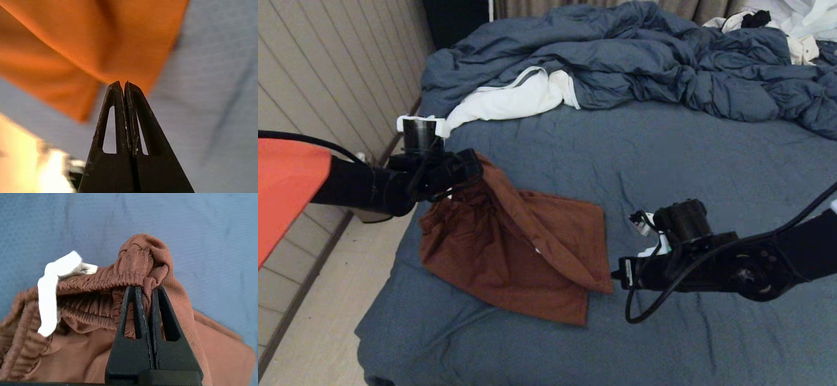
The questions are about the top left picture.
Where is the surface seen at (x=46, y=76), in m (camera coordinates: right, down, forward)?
(-0.091, -0.022, 0.224)

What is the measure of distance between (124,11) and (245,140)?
0.474ft

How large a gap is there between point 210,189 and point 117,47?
0.526 ft

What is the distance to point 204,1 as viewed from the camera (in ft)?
0.508

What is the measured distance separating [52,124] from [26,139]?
3.745 ft

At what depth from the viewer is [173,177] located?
0.073 metres

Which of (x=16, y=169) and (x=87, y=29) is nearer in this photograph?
(x=87, y=29)

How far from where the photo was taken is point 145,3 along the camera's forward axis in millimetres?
167

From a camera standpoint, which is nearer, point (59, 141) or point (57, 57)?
point (57, 57)

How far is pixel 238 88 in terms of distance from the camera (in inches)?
6.66

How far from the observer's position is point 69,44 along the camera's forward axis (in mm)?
188

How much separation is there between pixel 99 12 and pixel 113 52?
1.44 inches

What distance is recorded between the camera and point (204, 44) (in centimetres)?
16.6

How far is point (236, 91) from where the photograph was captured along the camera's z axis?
0.170 m

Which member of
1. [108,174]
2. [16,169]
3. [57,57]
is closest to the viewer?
[108,174]

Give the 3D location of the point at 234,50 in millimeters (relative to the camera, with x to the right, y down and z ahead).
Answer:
(77, -34, 161)

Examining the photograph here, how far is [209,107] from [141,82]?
2.35 inches

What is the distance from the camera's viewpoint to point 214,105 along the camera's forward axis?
0.179 m

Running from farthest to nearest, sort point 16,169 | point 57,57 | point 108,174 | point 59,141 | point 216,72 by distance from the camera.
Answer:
1. point 16,169
2. point 59,141
3. point 57,57
4. point 216,72
5. point 108,174

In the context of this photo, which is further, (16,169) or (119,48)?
(16,169)

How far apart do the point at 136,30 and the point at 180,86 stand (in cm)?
6.0

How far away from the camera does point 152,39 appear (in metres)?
0.175

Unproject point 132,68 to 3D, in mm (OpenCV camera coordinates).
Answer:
(2, -24, 181)
